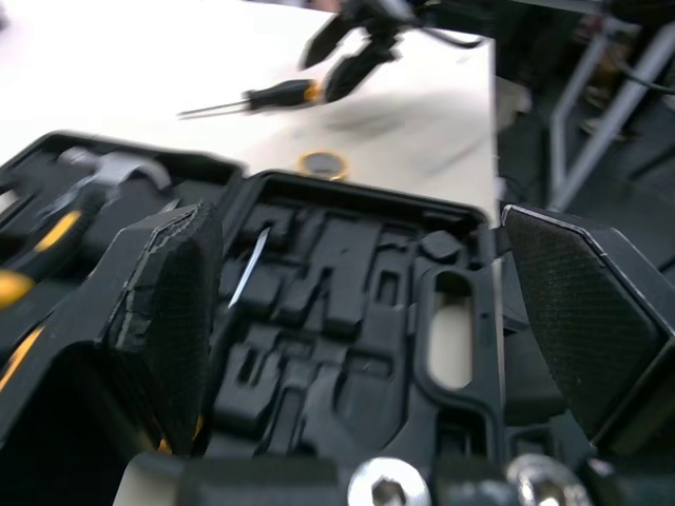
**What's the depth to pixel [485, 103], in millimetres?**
516 millimetres.

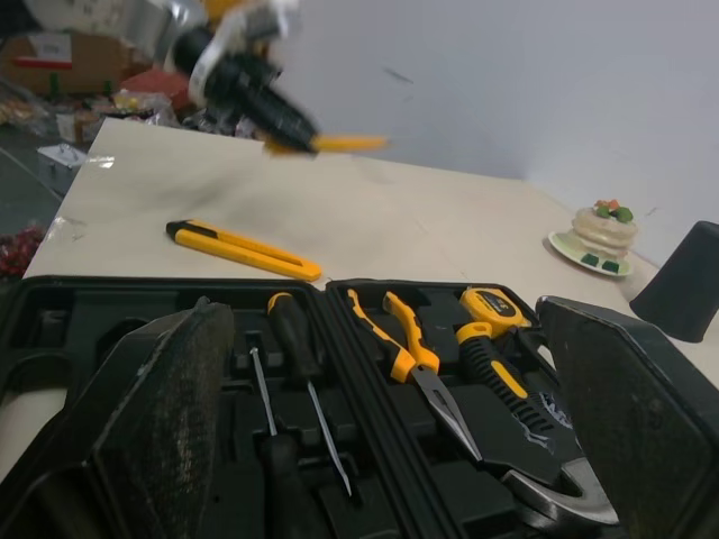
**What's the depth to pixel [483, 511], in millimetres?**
209 millimetres.

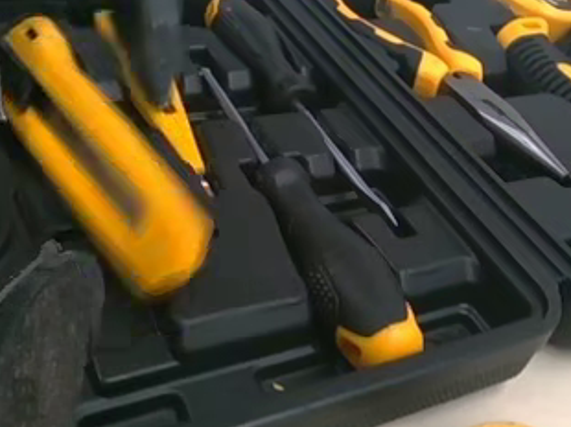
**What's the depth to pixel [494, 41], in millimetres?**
346 millimetres.

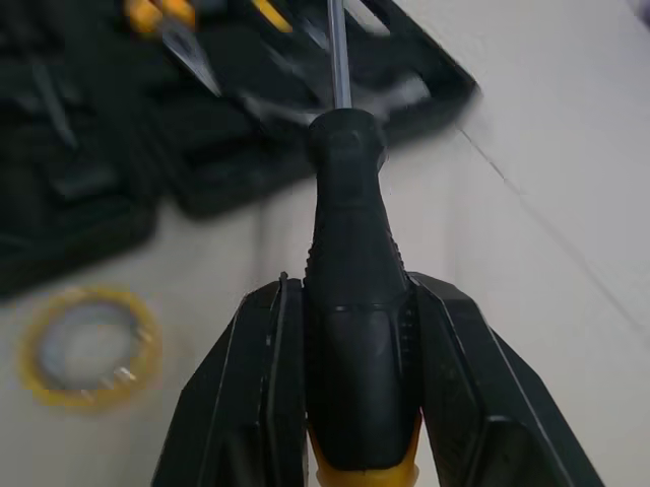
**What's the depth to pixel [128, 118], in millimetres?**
201 millimetres.

